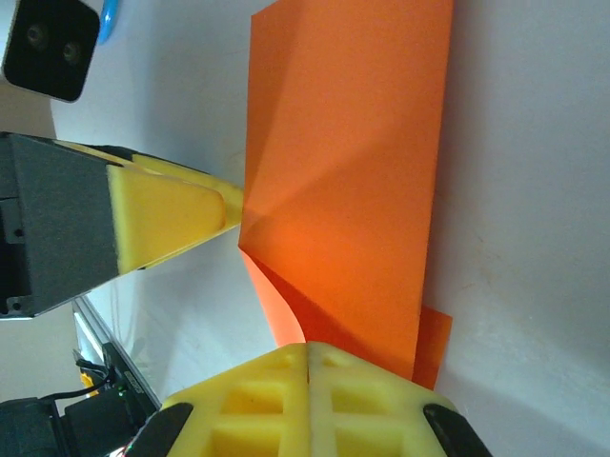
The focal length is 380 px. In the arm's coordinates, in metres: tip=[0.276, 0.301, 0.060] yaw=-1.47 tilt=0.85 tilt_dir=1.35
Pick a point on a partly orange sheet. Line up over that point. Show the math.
Partly orange sheet: pixel (346, 88)
Going straight down, the gripper lands at: (394, 317)
Offset right in the picture: about -0.027 m
Offset up in the picture: about 0.072 m
Picture right, in the arm's axes = (cos(yaw), sin(yaw)) = (cos(-1.47), sin(-1.47)) = (0.101, -0.995)
Picture up, in the arm's axes = (-sin(yaw), cos(yaw)) = (0.995, 0.101)
Move = offset right * picture right + offset up * picture up = -0.027 * (0.101, -0.995) + 0.072 * (0.995, 0.101) = (0.069, 0.034) m
New position = tip + move = (0.276, 0.301) + (0.069, 0.034) = (0.345, 0.335) m
Distance to move = sqrt(0.069^2 + 0.034^2) = 0.077 m
Lined up before moving (within 0.02 m)? 0.077 >= 0.02, so no
